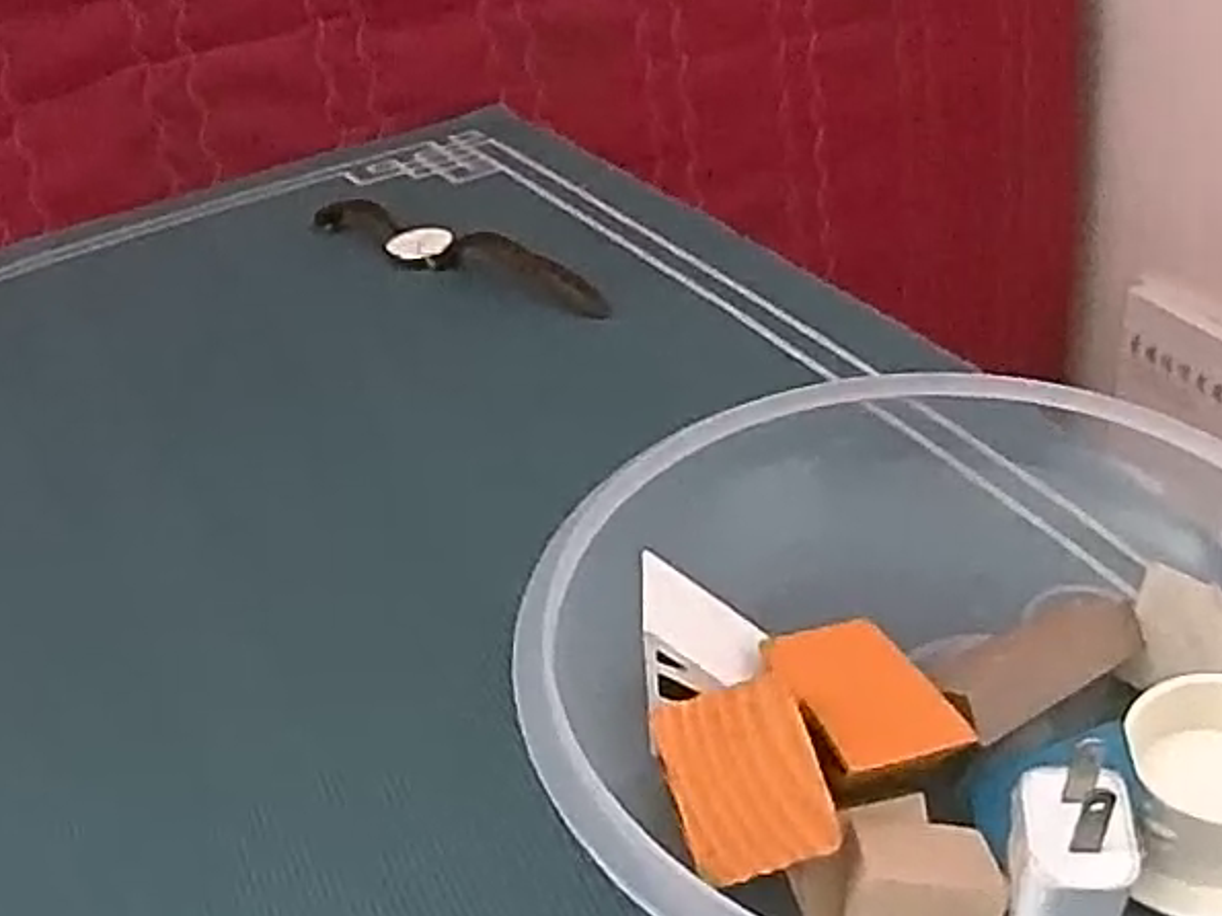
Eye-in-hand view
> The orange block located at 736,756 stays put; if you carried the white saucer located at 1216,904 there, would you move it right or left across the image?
left
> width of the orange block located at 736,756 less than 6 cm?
Yes.
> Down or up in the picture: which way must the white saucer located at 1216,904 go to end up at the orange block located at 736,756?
up
